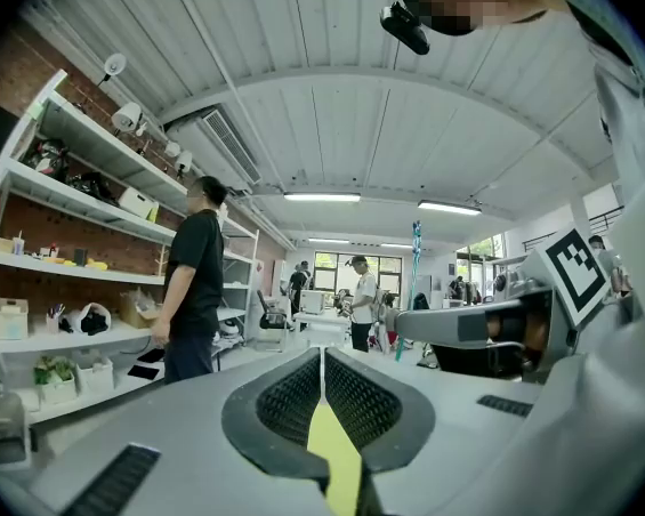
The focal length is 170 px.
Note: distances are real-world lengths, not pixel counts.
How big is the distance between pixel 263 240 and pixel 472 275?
9352 mm

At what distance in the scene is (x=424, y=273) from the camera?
6.91m

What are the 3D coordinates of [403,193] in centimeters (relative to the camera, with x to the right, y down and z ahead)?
(188.7, -151.7, 371.2)

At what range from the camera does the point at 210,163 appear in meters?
2.50

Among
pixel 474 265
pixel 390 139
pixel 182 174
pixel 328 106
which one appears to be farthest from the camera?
pixel 474 265

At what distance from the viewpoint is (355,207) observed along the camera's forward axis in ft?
15.56

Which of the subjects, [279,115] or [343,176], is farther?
[343,176]

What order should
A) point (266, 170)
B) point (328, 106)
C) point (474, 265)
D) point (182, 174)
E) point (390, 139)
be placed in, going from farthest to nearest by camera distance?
point (474, 265), point (266, 170), point (390, 139), point (328, 106), point (182, 174)

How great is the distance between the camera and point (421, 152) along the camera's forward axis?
249.4 centimetres

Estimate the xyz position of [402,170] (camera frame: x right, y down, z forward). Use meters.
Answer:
(1.573, -1.734, 3.054)

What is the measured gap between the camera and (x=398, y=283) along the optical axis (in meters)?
6.67

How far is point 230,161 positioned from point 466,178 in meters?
4.56

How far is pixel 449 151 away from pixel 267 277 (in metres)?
6.81

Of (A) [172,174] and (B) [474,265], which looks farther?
(B) [474,265]

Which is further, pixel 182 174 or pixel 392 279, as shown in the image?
pixel 392 279

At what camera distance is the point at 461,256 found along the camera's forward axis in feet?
22.34

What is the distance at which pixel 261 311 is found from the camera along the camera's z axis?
173.70 inches

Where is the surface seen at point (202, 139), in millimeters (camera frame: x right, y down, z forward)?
(-1740, -1754, 1947)

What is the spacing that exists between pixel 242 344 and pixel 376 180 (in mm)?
4667

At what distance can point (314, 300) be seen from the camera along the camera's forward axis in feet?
8.43

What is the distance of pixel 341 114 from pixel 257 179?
79.11 inches

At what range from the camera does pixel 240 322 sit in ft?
11.50

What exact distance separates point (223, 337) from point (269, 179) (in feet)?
11.69
